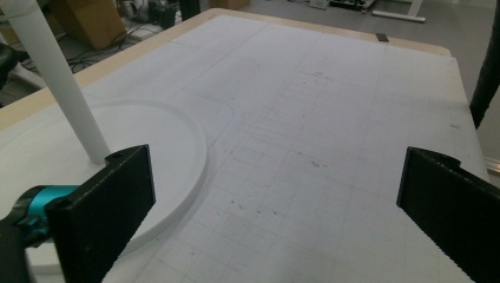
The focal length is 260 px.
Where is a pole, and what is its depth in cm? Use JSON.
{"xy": [65, 100], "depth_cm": 19.9}
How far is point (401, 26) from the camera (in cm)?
243.4
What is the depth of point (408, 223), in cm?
21.9
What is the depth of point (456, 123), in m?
0.325
